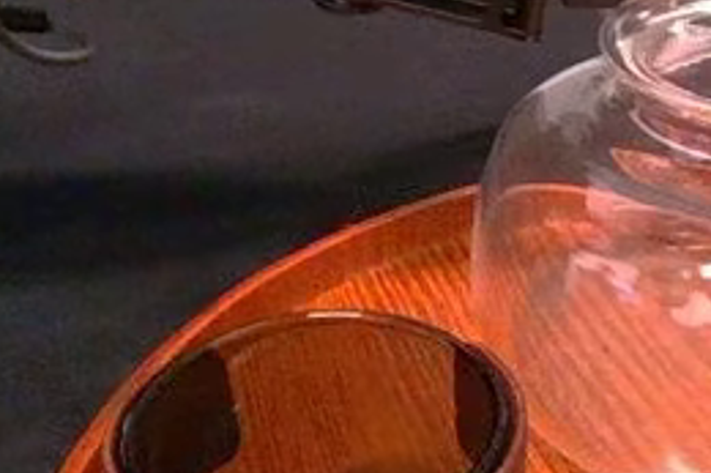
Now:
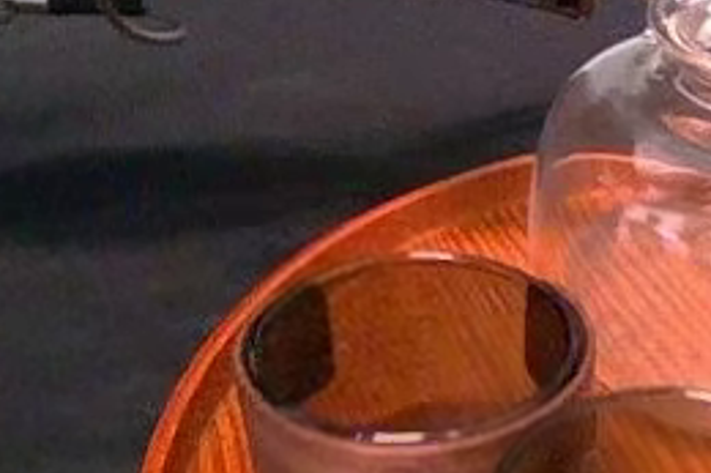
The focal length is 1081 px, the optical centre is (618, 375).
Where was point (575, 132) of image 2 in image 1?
[522, 166]
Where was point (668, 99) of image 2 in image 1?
[623, 133]
